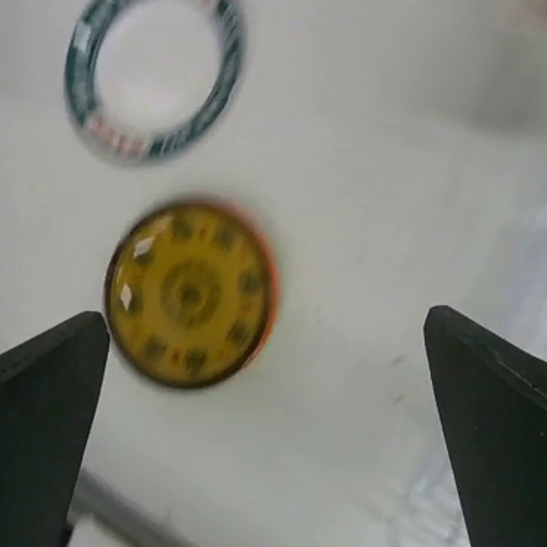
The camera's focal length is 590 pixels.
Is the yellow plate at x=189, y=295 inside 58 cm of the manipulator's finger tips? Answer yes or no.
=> Yes.
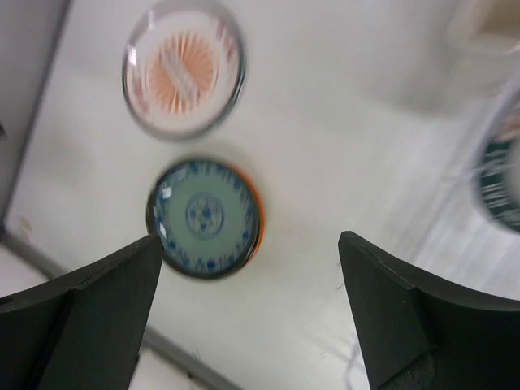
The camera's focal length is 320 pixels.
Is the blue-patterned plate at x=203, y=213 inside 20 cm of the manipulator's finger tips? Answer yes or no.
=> No.
